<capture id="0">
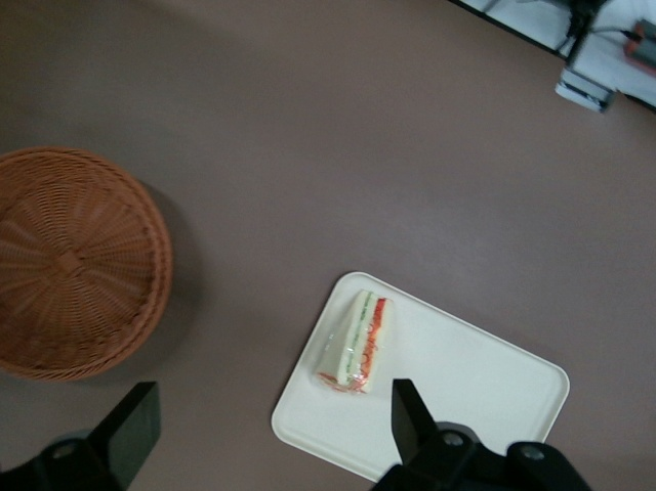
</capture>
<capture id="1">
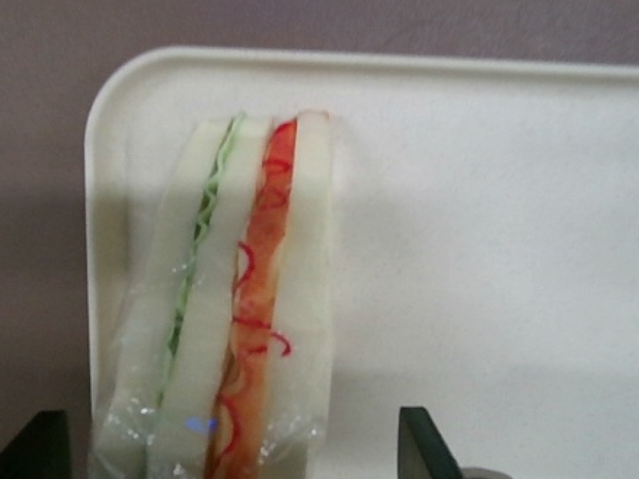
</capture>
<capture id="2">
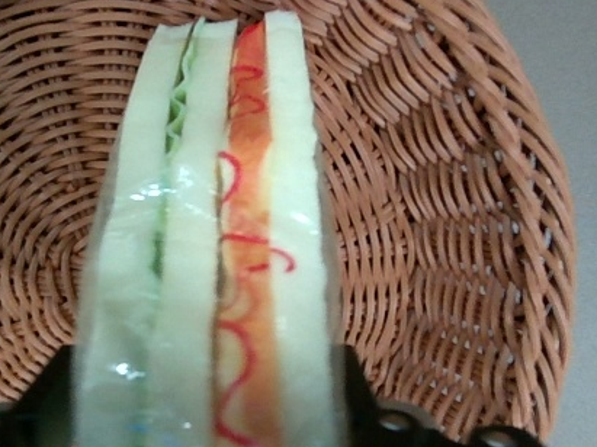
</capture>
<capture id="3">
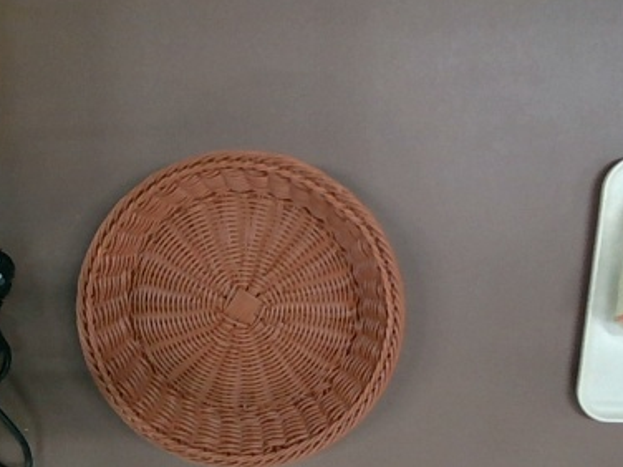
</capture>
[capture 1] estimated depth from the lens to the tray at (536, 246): 207 millimeters.
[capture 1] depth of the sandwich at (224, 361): 147 millimeters.
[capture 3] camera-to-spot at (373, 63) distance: 605 millimeters.
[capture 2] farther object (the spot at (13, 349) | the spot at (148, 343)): The spot at (13, 349).
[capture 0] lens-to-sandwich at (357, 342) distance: 531 millimeters.
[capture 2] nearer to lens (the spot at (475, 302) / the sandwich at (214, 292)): The sandwich at (214, 292).
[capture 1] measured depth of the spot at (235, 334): 153 millimeters.
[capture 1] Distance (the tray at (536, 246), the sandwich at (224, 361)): 123 millimeters.
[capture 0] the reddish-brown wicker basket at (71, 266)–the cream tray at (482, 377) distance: 594 millimeters.
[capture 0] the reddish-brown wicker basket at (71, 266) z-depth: 530 millimeters.
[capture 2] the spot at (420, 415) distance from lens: 116 millimeters.
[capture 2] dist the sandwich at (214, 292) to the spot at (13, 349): 133 millimeters.
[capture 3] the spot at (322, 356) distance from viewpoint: 620 millimeters.
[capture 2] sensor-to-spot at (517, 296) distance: 179 millimeters.
